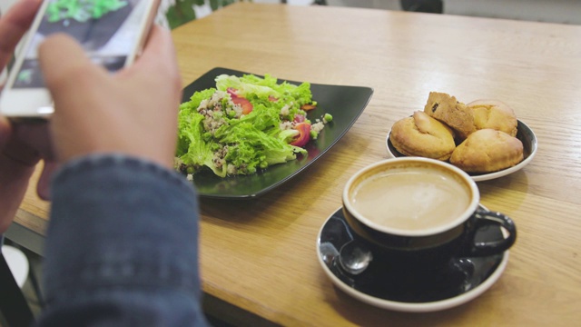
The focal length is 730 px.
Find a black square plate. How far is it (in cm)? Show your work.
Position in the image: (283, 173)
Endpoints: (194, 182), (372, 93)
Apparent size = √((372 - 194)² + (182 - 93)²) = 199 px
Physical size ≈ 21.4 cm
Distance from the camera = focal length × physical size / apparent size = 730 × 21.4 / 199 = 78.5 cm
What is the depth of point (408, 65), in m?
0.981
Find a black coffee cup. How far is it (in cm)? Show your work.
Position in the image: (421, 213)
Endpoints: (343, 193), (516, 237)
Apparent size = √((516 - 343)² + (237 - 193)²) = 179 px
Physical size ≈ 14.1 cm
Distance from the camera = focal length × physical size / apparent size = 730 × 14.1 / 179 = 57.5 cm
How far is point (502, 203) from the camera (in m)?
0.680
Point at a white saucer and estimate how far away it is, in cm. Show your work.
Position in the image: (422, 299)
Endpoints: (319, 261), (489, 286)
Apparent size = √((489 - 319)² + (286 - 261)²) = 172 px
Physical size ≈ 13.6 cm
Distance from the camera = focal length × physical size / apparent size = 730 × 13.6 / 172 = 57.7 cm
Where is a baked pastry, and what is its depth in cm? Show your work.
Position in the image: (487, 152)
Endpoints: (450, 157), (522, 147)
Apparent size = √((522 - 450)² + (157 - 147)²) = 73 px
Physical size ≈ 6.8 cm
Distance from the camera = focal length × physical size / apparent size = 730 × 6.8 / 73 = 68.0 cm
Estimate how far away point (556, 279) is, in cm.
59.6
